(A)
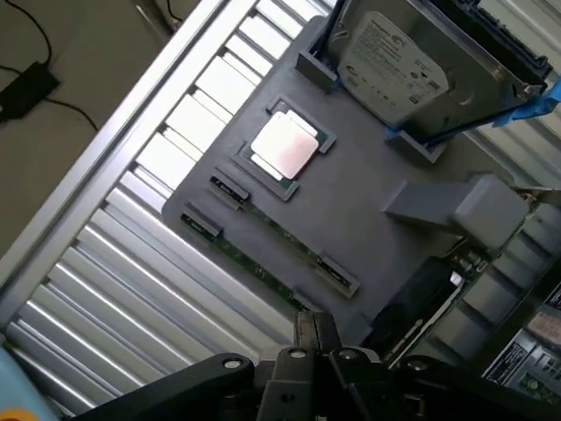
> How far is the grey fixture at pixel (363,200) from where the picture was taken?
12.9 inches
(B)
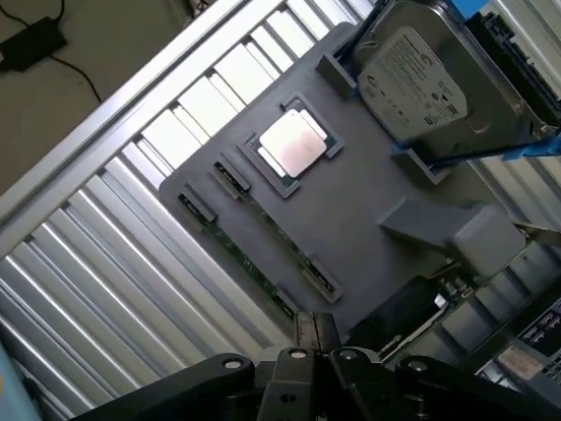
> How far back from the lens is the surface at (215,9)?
12.5 inches
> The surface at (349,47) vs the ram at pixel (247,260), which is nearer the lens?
the surface at (349,47)
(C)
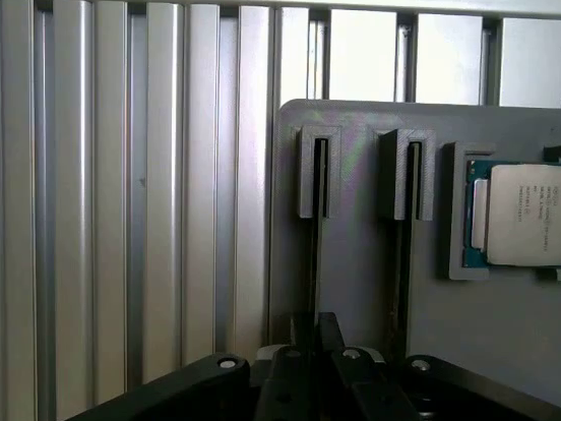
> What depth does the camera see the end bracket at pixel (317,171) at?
6.1 inches
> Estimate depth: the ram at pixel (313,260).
6.7 inches
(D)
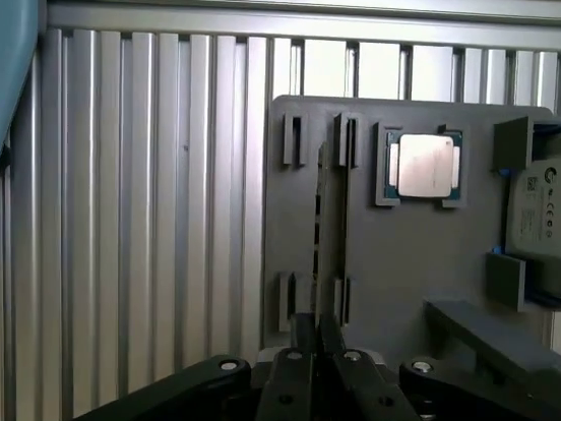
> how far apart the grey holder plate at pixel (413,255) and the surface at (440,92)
4.8 inches
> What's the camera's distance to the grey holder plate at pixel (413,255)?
11.3 inches
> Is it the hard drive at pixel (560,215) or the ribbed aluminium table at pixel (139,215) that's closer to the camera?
the hard drive
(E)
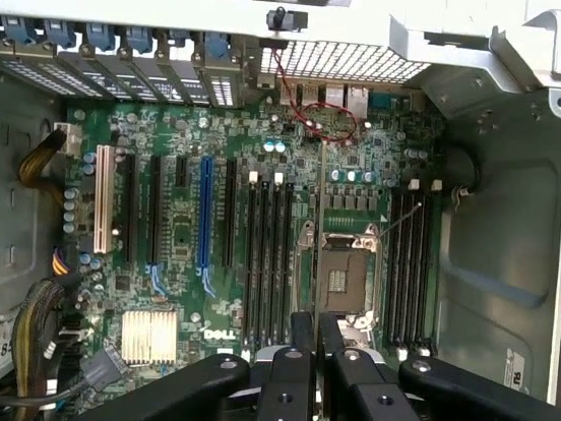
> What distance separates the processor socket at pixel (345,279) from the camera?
13.8 inches
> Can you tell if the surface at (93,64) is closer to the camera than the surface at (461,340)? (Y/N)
Y
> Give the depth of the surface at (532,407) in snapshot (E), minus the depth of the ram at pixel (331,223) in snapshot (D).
-8.0 inches
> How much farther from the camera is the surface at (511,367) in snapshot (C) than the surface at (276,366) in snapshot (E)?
3.1 inches
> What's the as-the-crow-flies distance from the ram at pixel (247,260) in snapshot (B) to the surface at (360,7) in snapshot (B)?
8.9 inches
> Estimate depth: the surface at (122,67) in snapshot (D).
11.1 inches
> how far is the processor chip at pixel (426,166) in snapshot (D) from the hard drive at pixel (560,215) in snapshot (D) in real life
3.3 inches
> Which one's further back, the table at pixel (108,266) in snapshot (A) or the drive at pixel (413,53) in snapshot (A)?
the table
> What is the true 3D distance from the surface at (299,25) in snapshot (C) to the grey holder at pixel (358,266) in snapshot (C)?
4.3 inches
